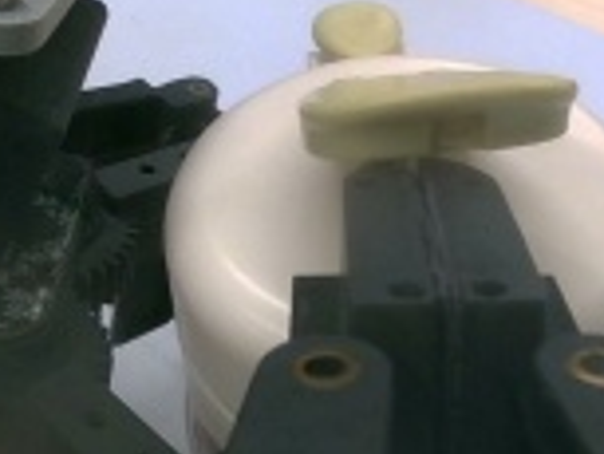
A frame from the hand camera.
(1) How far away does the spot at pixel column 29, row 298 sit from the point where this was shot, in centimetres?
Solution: 13.1
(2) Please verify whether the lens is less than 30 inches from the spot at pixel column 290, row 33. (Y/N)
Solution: Y.
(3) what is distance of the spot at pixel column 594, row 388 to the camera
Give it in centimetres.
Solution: 6.7
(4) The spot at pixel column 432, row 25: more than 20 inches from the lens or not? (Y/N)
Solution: N.
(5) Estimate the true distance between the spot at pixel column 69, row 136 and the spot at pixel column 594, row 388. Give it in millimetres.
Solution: 136
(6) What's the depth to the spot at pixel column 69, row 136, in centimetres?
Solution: 17.9
